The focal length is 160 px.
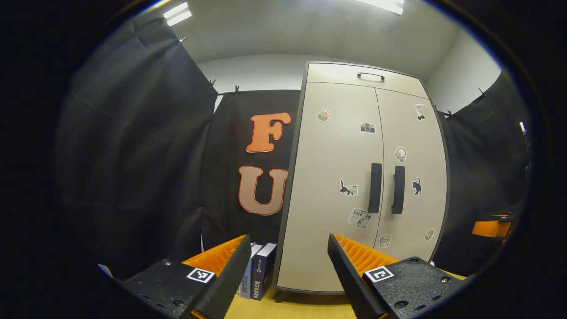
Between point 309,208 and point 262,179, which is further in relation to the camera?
point 262,179

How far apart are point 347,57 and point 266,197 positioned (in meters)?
2.325

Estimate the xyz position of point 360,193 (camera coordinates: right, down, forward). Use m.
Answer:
(0.196, 0.100, 0.365)

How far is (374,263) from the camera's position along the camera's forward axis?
76 millimetres

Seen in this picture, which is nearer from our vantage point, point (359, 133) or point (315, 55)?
point (359, 133)

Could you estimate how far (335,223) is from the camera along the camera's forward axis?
1.180 feet

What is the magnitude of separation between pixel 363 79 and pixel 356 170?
399 mm

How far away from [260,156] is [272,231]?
0.509 meters

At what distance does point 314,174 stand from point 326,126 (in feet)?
0.540

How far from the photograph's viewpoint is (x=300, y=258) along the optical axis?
0.352 m

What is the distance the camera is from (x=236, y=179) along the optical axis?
0.928m

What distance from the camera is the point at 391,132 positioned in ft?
1.277

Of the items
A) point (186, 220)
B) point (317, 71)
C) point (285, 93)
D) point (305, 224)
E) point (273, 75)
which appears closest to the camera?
point (305, 224)

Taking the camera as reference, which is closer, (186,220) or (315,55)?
(186,220)

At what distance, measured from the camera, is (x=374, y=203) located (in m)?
0.323

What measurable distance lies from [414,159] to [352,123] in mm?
228

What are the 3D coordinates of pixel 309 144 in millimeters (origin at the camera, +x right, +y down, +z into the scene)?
(70, -47, 429)

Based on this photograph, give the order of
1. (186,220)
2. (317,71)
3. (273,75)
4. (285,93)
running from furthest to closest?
1. (273,75)
2. (285,93)
3. (186,220)
4. (317,71)

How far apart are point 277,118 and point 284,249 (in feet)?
2.803

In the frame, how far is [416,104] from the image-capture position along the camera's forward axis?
1.272 feet

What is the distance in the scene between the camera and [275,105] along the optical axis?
1.030 meters

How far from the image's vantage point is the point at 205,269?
0.237 ft

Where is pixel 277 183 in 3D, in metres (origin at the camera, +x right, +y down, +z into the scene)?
(-0.033, 0.155, 0.881)
